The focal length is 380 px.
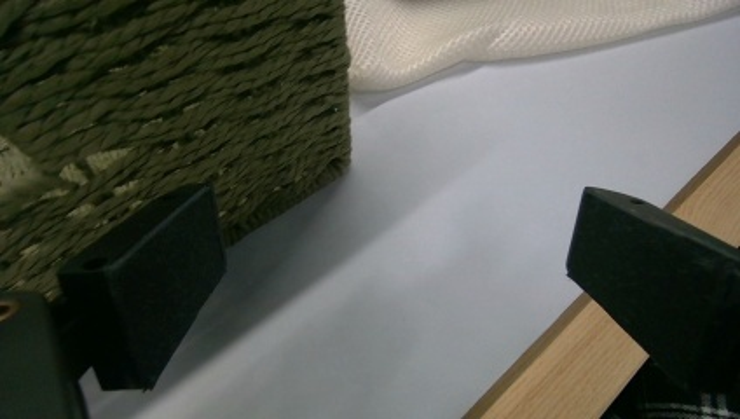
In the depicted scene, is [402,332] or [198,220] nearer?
[198,220]

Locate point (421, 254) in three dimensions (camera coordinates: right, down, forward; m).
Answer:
(0.021, 0.018, 0.150)

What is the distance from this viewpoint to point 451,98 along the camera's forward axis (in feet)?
0.645

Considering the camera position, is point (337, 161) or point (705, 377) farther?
point (337, 161)

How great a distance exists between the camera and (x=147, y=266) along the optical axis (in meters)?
0.065

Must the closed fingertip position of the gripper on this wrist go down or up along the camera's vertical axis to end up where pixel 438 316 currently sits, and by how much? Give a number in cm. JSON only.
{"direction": "down", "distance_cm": 3.2}

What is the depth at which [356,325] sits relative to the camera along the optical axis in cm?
13.5

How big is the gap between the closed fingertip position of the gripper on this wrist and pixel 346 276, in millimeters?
42

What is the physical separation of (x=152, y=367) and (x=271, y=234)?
90 mm

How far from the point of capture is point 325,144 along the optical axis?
149 millimetres

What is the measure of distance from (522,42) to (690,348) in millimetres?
189

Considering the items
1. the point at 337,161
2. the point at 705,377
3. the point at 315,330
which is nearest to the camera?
the point at 705,377

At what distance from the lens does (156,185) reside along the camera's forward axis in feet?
0.361

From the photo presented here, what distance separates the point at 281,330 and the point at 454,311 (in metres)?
0.062

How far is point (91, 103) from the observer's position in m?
0.084

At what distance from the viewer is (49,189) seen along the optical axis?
89 mm

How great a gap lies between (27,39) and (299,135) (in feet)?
0.253

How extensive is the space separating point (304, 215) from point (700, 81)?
228 millimetres

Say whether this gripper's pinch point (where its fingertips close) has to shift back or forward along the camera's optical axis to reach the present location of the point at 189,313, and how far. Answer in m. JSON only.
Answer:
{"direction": "back", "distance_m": 0.036}

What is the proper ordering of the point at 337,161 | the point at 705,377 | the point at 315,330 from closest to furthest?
the point at 705,377
the point at 315,330
the point at 337,161

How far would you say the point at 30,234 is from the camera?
3.70 inches

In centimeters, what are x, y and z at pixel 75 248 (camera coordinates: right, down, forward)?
(-8.1, 1.1, 10.4)

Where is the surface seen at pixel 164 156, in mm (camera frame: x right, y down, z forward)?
(-57, -15, 106)

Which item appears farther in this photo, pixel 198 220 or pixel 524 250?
pixel 524 250

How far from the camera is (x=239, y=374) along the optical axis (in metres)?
0.125

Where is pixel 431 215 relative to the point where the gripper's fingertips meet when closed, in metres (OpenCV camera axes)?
(0.016, -0.004, 0.047)

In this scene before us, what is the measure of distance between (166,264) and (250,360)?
0.232ft
